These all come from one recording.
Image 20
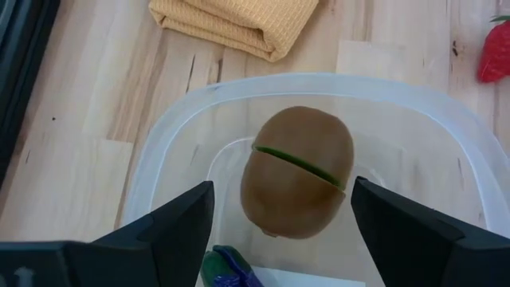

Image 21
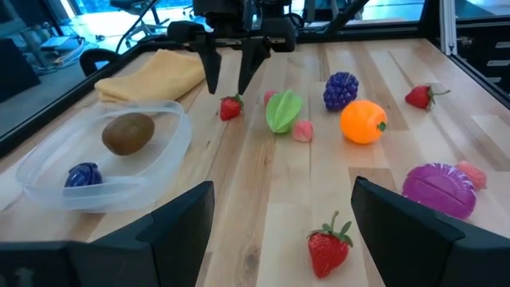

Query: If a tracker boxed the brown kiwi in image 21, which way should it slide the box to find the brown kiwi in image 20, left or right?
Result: right
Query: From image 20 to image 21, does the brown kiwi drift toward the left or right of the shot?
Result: left
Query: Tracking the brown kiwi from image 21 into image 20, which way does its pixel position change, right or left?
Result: right
